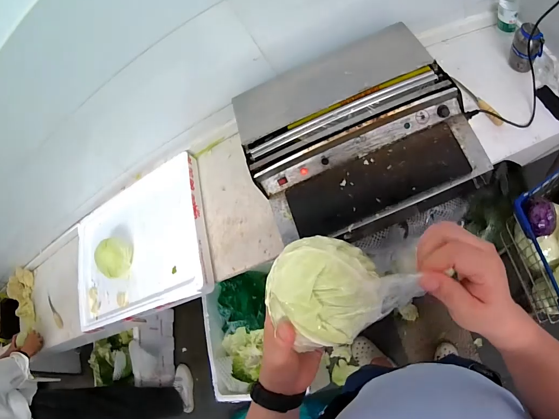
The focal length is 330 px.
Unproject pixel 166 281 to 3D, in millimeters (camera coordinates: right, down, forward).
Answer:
(-331, 204, 917)

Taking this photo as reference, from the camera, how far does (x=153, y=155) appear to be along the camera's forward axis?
1080mm

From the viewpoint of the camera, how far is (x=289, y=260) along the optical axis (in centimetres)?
32.5

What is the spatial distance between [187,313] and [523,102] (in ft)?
6.127

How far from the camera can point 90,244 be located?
1146mm

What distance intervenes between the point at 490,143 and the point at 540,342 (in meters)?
0.578

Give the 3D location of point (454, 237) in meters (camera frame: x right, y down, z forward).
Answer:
(0.144, 0.022, 0.249)

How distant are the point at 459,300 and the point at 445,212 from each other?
0.951 meters

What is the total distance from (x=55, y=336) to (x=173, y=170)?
920mm

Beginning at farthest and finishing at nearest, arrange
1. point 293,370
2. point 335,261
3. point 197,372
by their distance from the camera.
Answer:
point 197,372 → point 293,370 → point 335,261

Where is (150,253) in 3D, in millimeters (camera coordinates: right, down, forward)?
(-408, 133, 988)

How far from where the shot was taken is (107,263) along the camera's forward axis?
3.037 ft

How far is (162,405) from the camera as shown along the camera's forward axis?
1254mm

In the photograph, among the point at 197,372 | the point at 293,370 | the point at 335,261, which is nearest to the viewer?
the point at 335,261

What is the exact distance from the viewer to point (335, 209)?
683 millimetres

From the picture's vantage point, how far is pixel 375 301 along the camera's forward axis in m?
0.311

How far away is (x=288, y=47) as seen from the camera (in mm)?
785

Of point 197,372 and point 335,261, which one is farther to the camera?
point 197,372

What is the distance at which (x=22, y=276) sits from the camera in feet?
4.442

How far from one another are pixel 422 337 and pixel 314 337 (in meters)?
1.177

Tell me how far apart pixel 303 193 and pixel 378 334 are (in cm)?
89.6

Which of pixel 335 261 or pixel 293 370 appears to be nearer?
pixel 335 261
